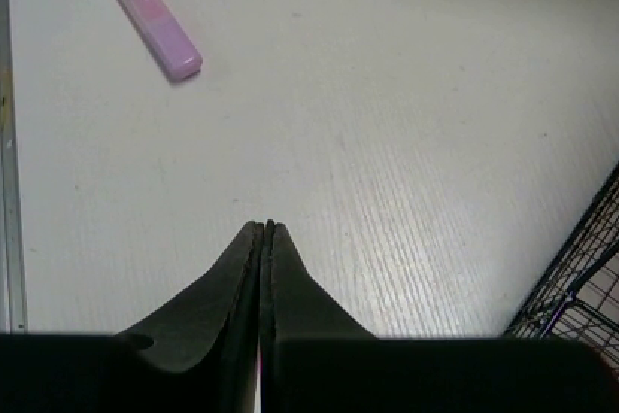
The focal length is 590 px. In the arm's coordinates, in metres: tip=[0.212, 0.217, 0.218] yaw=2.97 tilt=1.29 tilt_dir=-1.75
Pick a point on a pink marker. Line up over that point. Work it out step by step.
Pink marker: pixel (178, 55)
Going straight down, the gripper lands at: (274, 341)
Gap right in the picture ≈ -0.067 m
Gap up in the picture ≈ 0.183 m
Picture right, in the arm's axes = (cos(yaw), sin(yaw)) = (cos(2.97), sin(2.97)) = (-0.985, 0.171)
Picture up, in the arm's axes = (-sin(yaw), cos(yaw)) = (-0.171, -0.985)
Move = gap right · picture right + gap up · picture up = -0.067 · (-0.985, 0.171) + 0.183 · (-0.171, -0.985) = (0.035, -0.192) m
Goal = tip + move = (0.212, 0.217) + (0.035, -0.192) = (0.247, 0.025) m
Distance to move = √(0.035² + (-0.192)²) = 0.195 m
Lined up before the move (within 0.02 m)? 0.195 ≥ 0.02, so no
